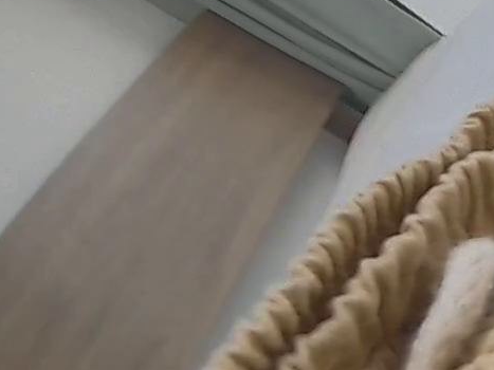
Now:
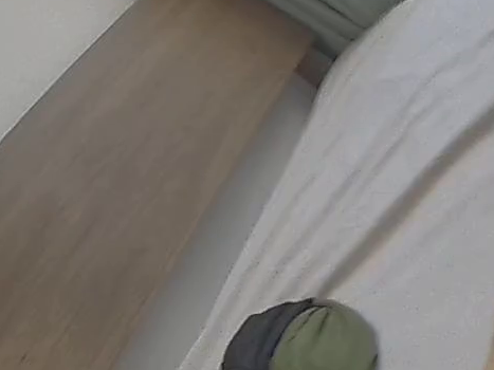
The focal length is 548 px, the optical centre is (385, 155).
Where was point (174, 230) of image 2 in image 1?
[195, 317]
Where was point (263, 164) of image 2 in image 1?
[294, 235]
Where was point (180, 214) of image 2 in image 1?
[202, 298]
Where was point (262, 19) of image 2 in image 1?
[287, 76]
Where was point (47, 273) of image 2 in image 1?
out of view
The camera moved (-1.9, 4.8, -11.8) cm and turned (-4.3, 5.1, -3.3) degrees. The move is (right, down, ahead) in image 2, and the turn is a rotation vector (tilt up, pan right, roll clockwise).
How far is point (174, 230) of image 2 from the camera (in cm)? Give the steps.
Match in image 1: (195, 317)
Lens distortion: too large to triangulate
Depth ≈ 100.5 cm
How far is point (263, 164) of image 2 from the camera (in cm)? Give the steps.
Match in image 1: (294, 235)
Lens distortion: small
With the camera's turn undone = (294, 235) rotated by (4.3, -5.1, 3.3) degrees = (241, 188)
Parallax in y = 188 - 164 = 24 px
Pixels from centre = 188 - 155 = 33 px
Depth = (focal length · move down - pixels from centre · move ahead) / parallax = (548 · 4.8 - 33 · (-11.8)) / 24 = (2630.4 - (-389.4)) / 24 = 3019.8 / 24 = 125.8 cm
